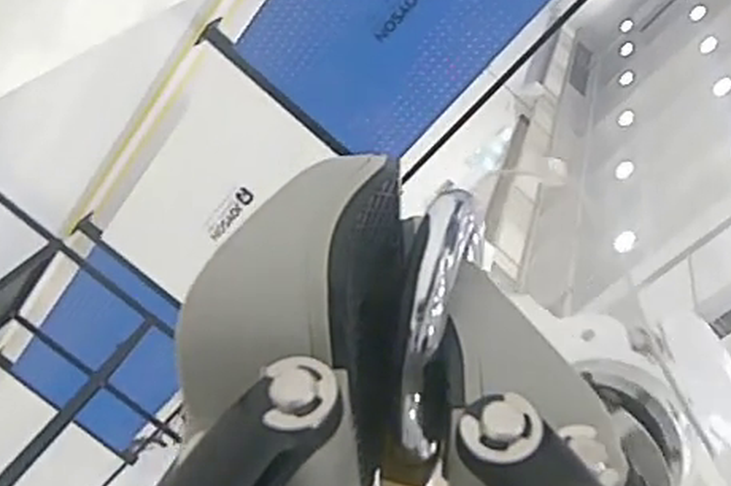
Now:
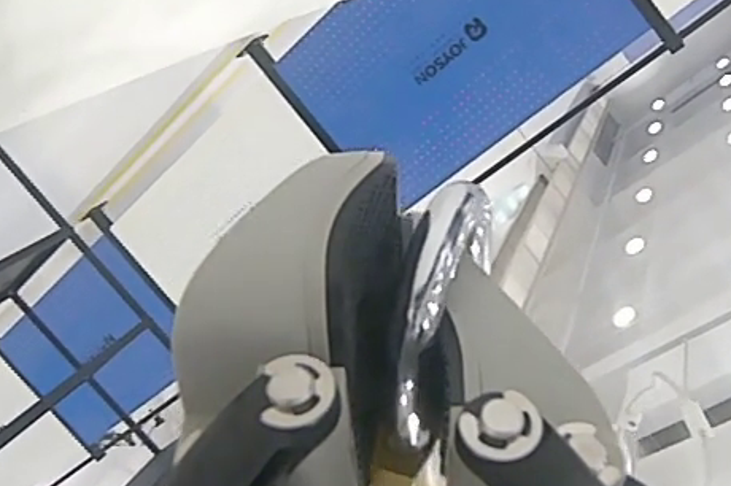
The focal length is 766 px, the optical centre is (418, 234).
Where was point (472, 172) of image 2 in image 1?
[449, 119]
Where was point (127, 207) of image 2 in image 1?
[114, 212]
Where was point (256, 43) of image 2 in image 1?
[211, 27]
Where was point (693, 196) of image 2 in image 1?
[675, 110]
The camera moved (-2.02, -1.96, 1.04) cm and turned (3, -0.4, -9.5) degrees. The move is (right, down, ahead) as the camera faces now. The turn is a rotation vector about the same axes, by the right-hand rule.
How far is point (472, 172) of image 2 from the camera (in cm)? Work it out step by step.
Match in image 1: (449, 119)
Lens distortion: small
With the camera's turn undone = (449, 119) rotated by (-3, 0.4, 9.5) degrees = (469, 167)
Disparity in y = 167 - 172 = -5 px, too small to triangulate
Depth ≈ 341.8 cm
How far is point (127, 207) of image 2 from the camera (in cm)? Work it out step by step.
Match in image 1: (114, 212)
Lens distortion: small
With the camera's turn undone = (114, 212) rotated by (-3, 0.4, 9.5) degrees = (125, 203)
Disparity in y = 203 - 207 = -4 px, too small to triangulate
Depth ≈ 421.5 cm
